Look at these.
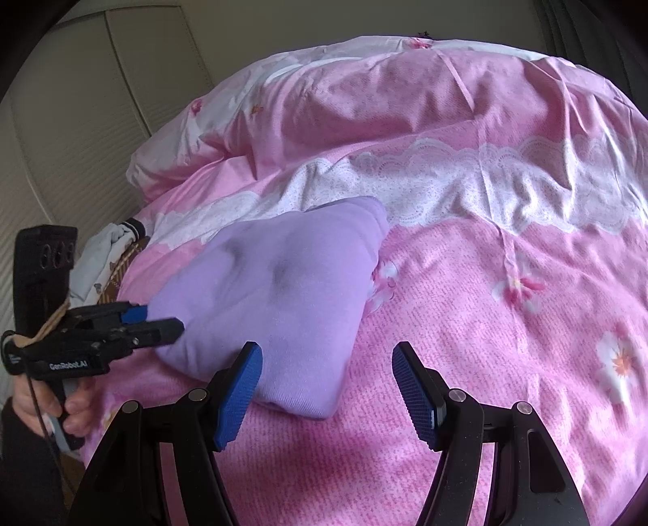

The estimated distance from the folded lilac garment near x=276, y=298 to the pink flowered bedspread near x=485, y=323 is 0.143 meters.
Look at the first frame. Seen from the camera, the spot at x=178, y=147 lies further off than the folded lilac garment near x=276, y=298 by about 0.353 meters.
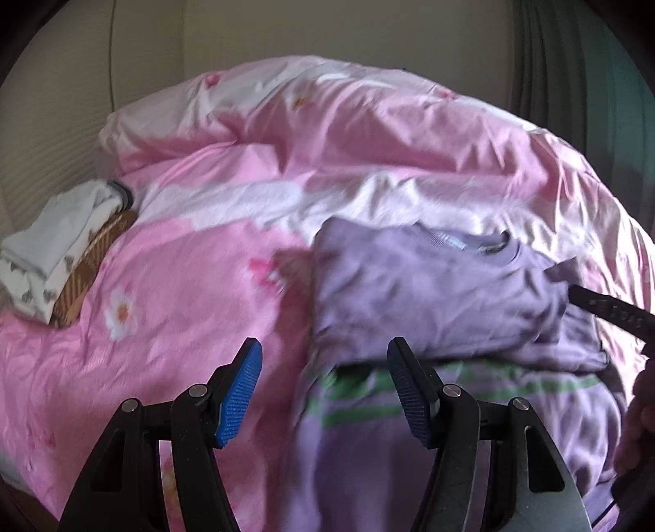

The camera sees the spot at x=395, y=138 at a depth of 0.363 meters.
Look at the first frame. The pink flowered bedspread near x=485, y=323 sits 0.146 meters from the camera.
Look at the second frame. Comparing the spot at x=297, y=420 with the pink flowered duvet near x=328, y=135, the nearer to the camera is the spot at x=297, y=420.
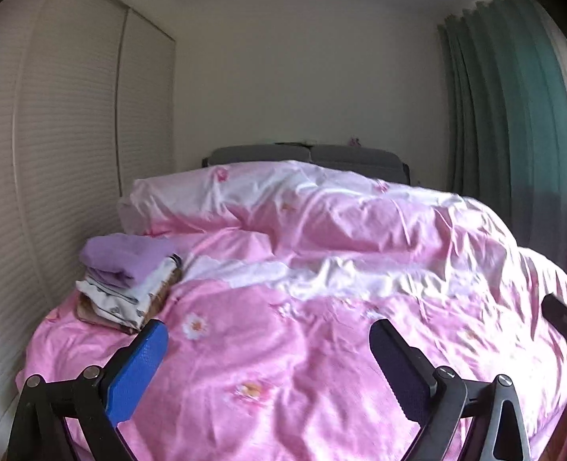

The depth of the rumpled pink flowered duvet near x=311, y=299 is 0.490 meters.
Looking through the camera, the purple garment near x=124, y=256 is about 0.401 meters away.
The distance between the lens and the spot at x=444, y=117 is 2.036 meters.
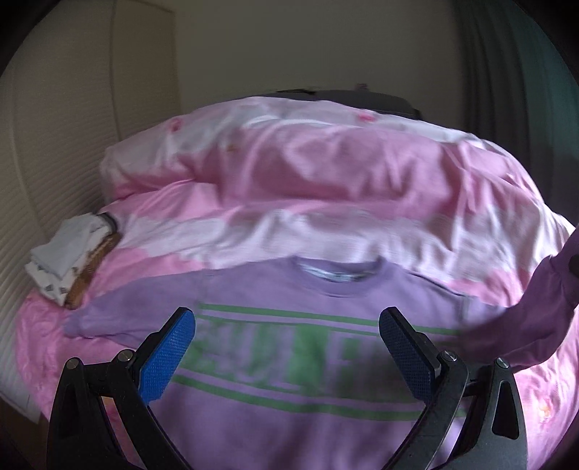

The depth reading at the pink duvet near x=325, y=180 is 0.412 meters.
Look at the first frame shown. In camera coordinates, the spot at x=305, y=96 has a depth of 0.328 meters.
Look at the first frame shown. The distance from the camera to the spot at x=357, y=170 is 0.289 meters.
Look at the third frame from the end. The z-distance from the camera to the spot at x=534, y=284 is 0.221 meters.
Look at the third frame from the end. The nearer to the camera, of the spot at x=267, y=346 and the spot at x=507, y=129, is the spot at x=267, y=346.
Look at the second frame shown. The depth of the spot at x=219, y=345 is 0.172 meters.
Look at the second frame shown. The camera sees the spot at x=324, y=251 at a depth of 0.220 meters.
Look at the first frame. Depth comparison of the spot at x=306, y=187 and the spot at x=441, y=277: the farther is the spot at x=306, y=187.
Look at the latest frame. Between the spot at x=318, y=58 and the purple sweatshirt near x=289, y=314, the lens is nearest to the purple sweatshirt near x=289, y=314.
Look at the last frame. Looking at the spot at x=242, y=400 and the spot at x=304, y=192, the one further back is the spot at x=304, y=192.
